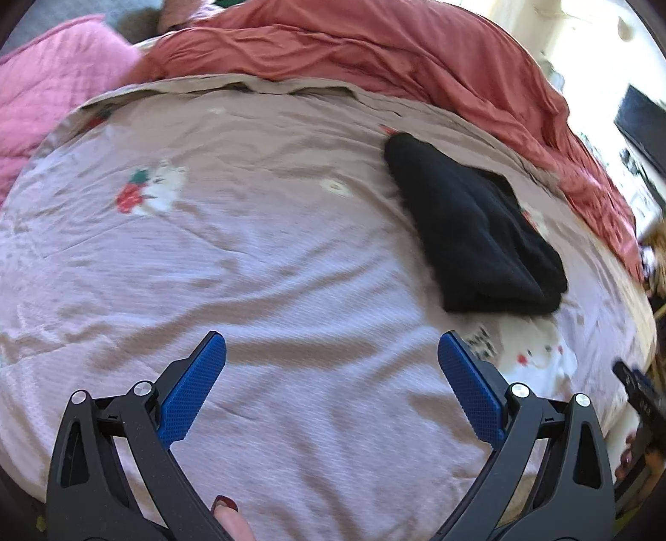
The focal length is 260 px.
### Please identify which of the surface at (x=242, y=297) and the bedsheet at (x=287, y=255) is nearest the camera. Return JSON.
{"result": "surface at (x=242, y=297)"}

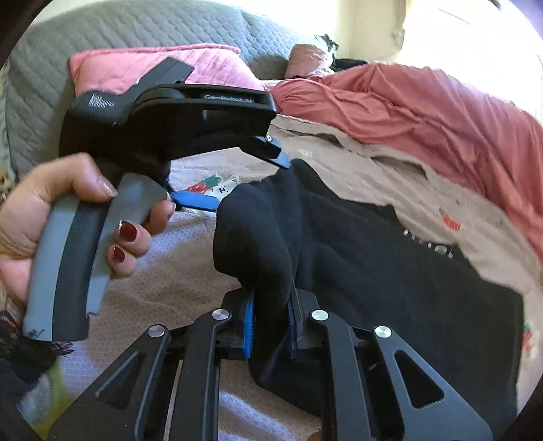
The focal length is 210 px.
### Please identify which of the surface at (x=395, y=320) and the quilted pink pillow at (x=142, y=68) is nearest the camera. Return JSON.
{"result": "surface at (x=395, y=320)"}

